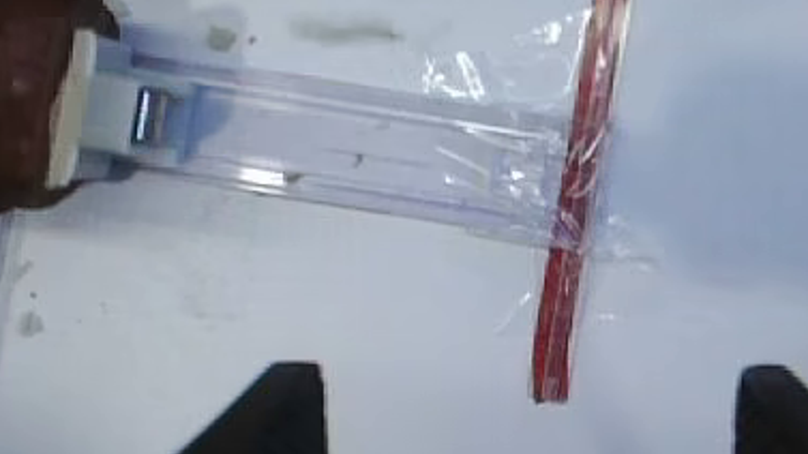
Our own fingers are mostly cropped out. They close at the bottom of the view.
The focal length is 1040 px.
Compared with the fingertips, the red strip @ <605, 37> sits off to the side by 23mm right.
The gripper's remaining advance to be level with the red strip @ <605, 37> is 202mm.
